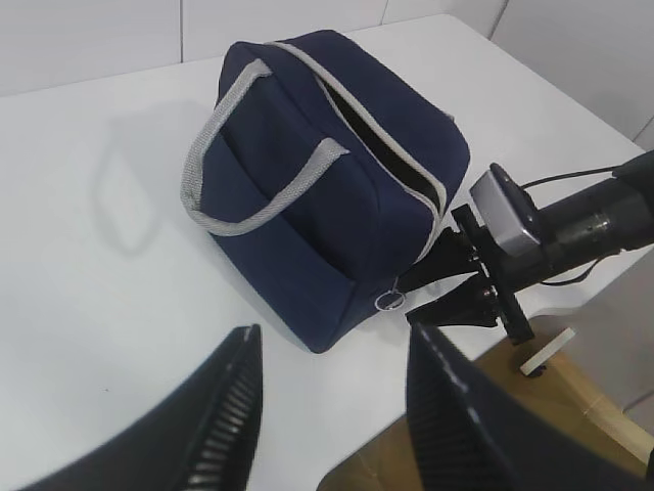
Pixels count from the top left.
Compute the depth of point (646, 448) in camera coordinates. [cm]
approx. 127.0 cm

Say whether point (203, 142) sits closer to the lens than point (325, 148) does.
no

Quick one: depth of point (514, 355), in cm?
approx. 145.1 cm

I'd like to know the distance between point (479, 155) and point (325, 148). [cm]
approx. 46.5 cm

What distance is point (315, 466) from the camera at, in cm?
approx. 42.4 cm

